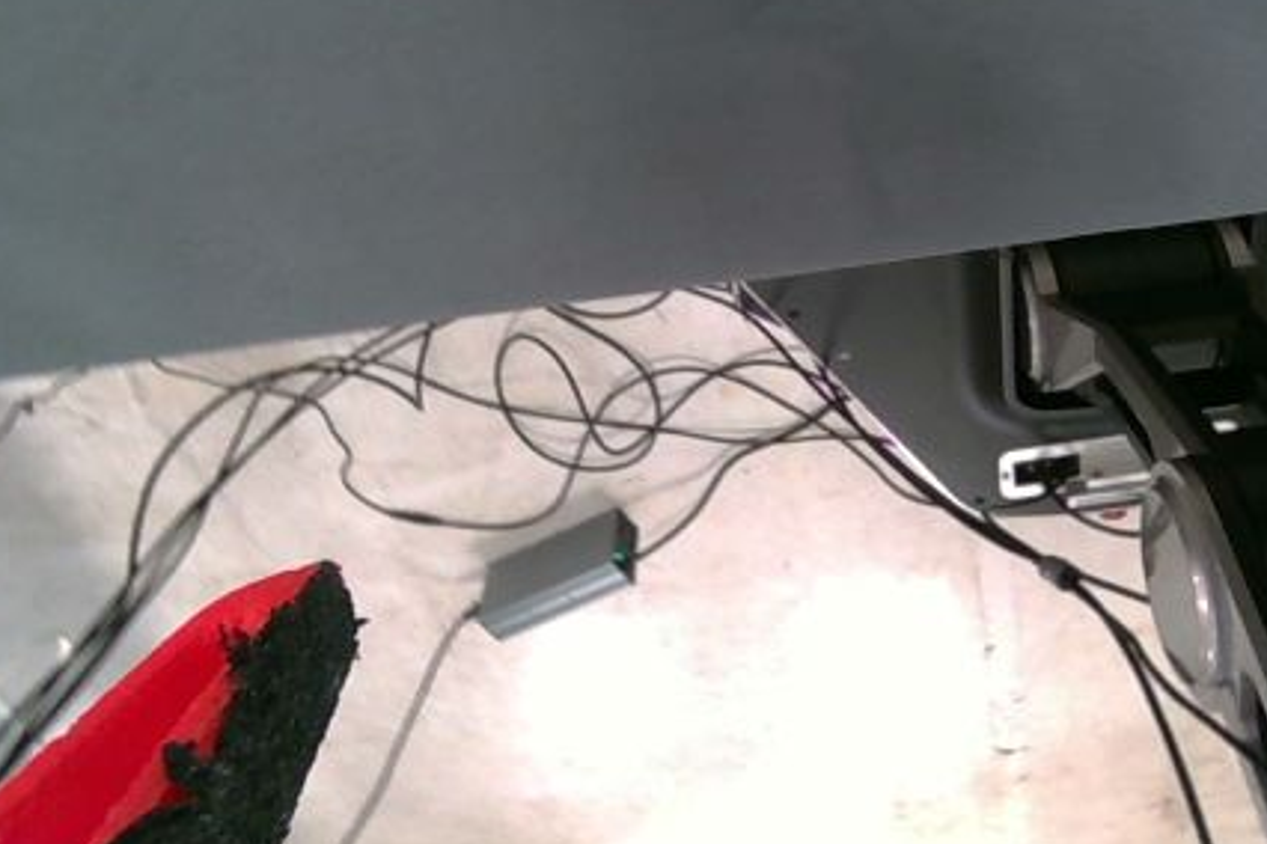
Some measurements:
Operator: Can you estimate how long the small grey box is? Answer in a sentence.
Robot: Lengthwise, the small grey box comes in at around 0.2 m.
